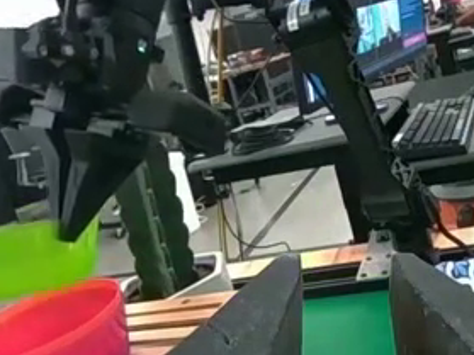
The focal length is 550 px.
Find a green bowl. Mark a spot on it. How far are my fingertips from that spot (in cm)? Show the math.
Where the fingertips would meet: pixel (348, 277), depth ~ 11.0 cm
Green bowl: pixel (4, 262), depth ~ 36.1 cm
Ahead = object depth - fingertip depth = 36.1 - 11.0 = 25.1 cm
Right of the fingertips ~ -20.3 cm
Down from the fingertips ~ 3.4 cm
Straight-line distance = sqrt(ahead**2 + right**2 + down**2) = sqrt(25.1**2 + (-20.3)**2 + 3.4**2) = 32.5 cm
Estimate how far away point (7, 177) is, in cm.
601.8
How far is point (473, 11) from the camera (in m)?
4.794
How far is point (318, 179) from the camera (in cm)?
465.8
